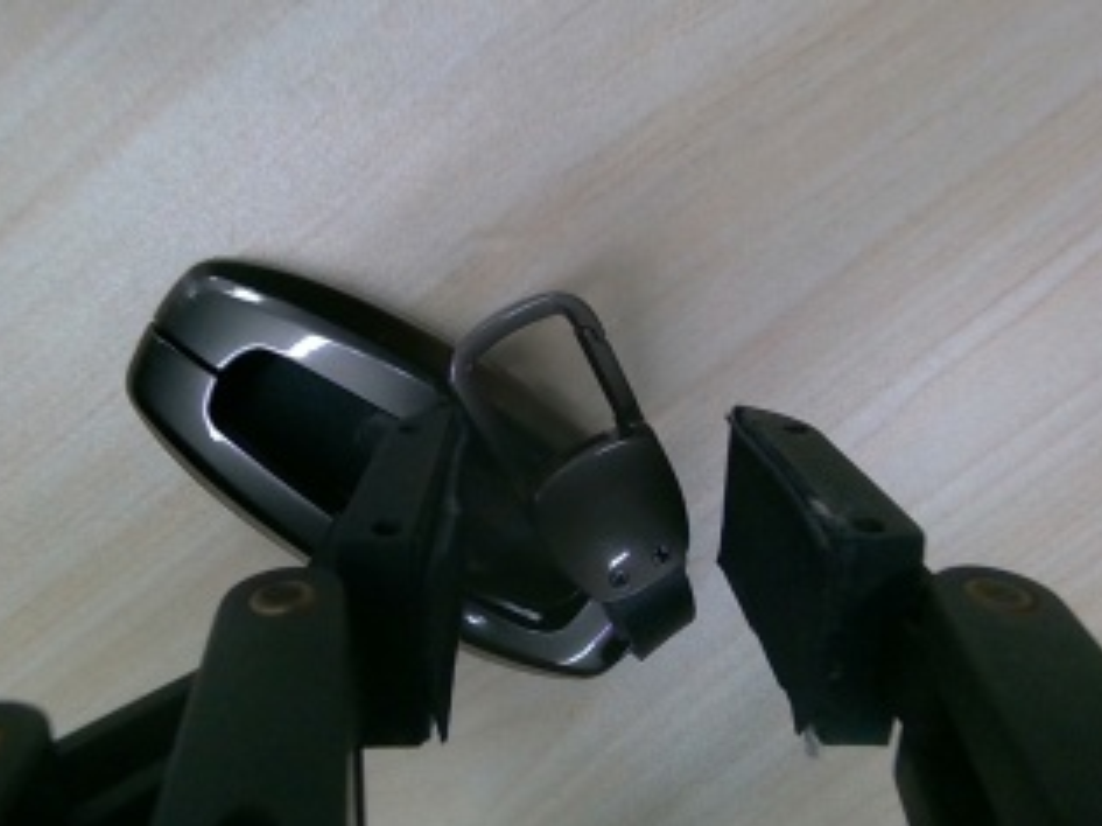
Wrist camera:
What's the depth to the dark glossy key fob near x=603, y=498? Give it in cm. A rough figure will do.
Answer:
About 9 centimeters
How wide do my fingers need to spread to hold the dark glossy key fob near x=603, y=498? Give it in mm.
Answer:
About 16 millimeters
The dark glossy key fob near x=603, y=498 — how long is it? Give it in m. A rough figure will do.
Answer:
About 0.04 meters
